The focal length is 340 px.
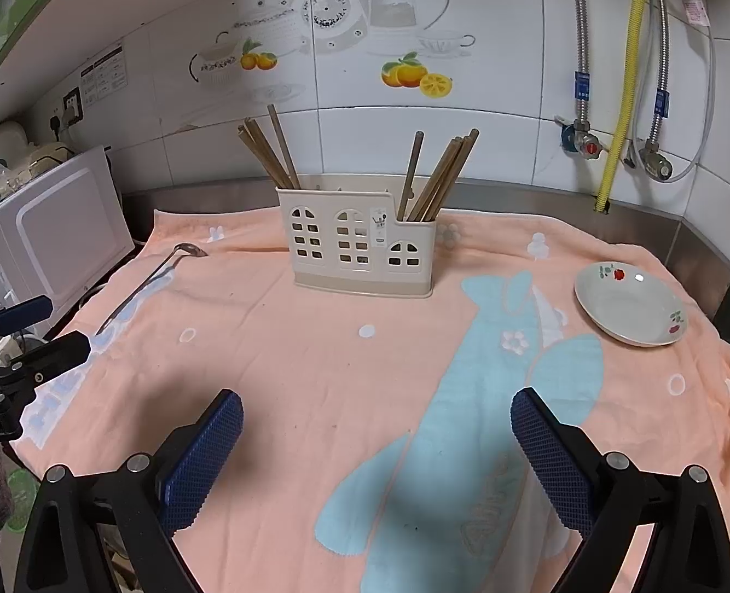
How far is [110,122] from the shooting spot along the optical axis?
19.92 inches

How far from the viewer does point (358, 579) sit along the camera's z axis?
0.180m

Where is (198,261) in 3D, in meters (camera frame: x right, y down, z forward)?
(-0.283, -0.060, 0.523)

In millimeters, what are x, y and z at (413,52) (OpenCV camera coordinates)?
(65, -342, 378)

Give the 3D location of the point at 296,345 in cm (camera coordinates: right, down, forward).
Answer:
(-7.8, 5.6, 37.8)

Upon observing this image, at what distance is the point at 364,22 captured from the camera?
14.18 inches

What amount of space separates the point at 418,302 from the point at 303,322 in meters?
0.148

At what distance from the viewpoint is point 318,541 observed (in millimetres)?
205

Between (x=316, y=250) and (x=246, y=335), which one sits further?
(x=316, y=250)

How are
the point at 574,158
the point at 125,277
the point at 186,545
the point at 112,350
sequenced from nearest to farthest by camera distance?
the point at 186,545
the point at 112,350
the point at 574,158
the point at 125,277

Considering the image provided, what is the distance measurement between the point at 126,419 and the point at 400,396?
0.303 meters

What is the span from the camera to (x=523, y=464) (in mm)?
241

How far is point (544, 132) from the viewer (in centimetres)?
40.3

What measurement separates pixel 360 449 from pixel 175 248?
45.4cm

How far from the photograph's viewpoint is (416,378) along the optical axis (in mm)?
332

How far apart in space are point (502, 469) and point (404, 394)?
0.394ft

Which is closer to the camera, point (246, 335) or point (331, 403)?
point (331, 403)

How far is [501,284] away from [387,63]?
36.0 centimetres

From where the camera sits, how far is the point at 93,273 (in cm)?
49.9

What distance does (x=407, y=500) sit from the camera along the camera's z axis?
230mm

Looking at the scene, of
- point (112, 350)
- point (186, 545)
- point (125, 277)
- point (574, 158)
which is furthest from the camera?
point (125, 277)

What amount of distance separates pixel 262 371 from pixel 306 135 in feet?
1.193

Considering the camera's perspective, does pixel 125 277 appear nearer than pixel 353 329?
No
